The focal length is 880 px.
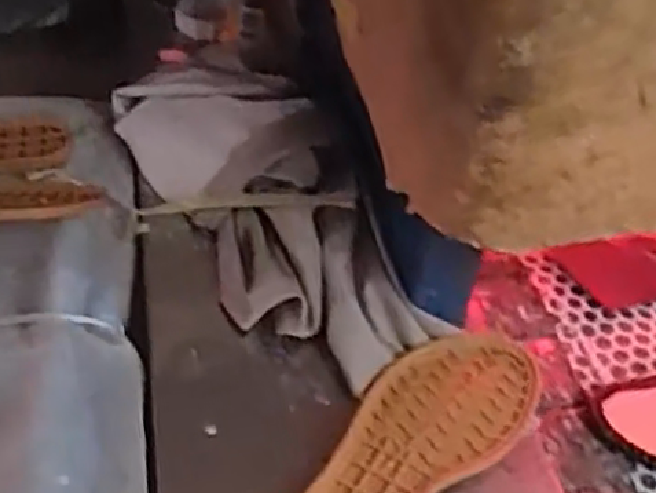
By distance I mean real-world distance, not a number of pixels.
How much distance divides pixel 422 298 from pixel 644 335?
187 millimetres

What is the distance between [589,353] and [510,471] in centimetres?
15.9

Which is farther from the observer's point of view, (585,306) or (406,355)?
(585,306)

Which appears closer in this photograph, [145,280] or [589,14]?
[589,14]

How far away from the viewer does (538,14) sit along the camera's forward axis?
0.45 meters

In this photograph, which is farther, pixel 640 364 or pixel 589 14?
pixel 640 364

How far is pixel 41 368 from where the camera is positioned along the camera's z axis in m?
0.55

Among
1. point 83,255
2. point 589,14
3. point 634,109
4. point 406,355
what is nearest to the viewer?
point 589,14

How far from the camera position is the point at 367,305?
0.60m

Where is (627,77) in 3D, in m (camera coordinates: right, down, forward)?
(0.161, -0.091, 0.478)

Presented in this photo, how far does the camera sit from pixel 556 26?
451 millimetres

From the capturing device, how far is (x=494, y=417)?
0.55 meters

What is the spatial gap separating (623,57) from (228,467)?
32.2 centimetres

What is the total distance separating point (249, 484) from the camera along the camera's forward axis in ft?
1.70

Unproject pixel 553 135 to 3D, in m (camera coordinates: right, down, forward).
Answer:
(0.125, -0.061, 0.493)

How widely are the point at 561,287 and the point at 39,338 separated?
0.40 metres

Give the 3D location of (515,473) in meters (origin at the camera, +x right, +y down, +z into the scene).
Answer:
(0.112, 0.136, 0.537)

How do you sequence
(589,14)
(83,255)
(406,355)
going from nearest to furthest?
(589,14) < (406,355) < (83,255)

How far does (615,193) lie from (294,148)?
238 millimetres

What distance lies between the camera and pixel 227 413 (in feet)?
1.82

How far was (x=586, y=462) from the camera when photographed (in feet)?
1.92

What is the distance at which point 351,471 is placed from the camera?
1.666 ft

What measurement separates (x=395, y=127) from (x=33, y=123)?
1.070ft
